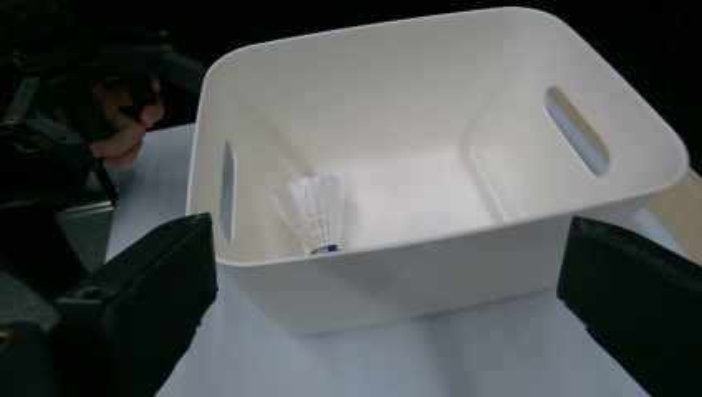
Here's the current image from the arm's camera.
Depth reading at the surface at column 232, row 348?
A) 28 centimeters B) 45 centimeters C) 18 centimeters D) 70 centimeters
A)

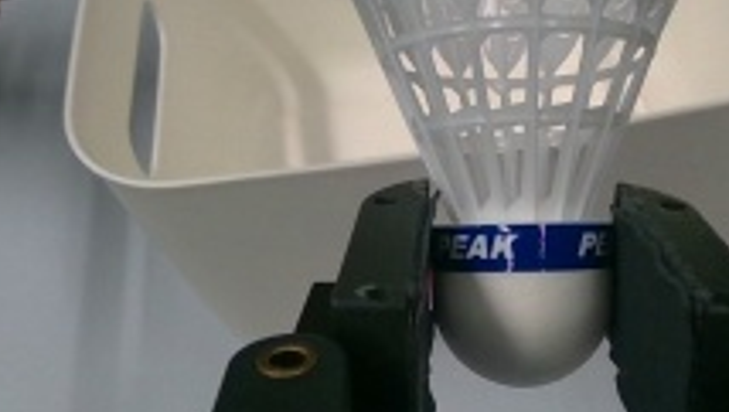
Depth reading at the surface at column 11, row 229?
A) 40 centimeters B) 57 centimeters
A)

